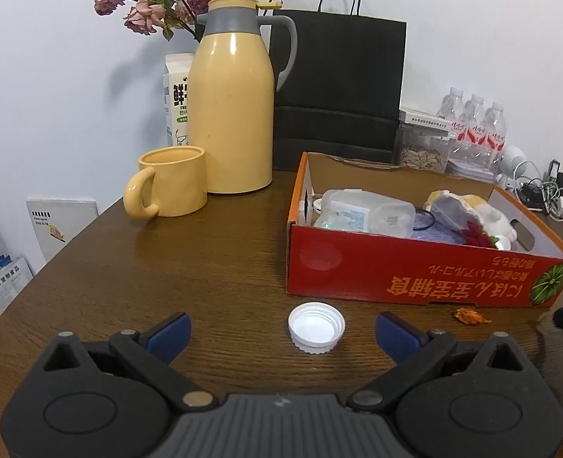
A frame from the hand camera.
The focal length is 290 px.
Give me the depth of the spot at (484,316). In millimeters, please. That's 224 millimeters.
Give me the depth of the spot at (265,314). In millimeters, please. That's 231 millimeters.
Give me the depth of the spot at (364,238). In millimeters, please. That's 210 millimeters.
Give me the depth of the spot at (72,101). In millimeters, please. That's 641 millimeters.
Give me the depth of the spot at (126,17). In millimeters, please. That's 336 millimeters.
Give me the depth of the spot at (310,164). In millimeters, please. That's 419 millimeters.
